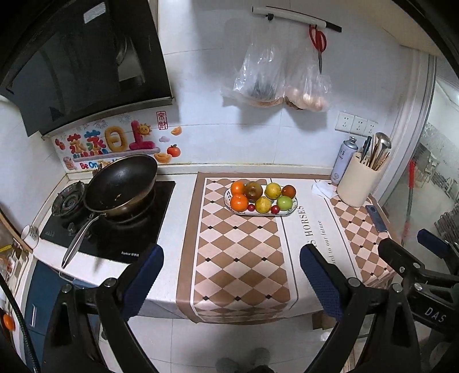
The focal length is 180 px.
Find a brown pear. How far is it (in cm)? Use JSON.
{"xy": [253, 190], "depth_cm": 58.3}
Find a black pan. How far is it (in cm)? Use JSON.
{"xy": [120, 185], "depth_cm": 61.6}
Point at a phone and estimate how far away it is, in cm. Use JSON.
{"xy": [376, 217], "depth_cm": 58.6}
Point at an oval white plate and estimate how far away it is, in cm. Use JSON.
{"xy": [292, 208], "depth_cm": 61.3}
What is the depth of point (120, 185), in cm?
61.6
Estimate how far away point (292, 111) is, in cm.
60.3
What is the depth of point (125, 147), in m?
0.685
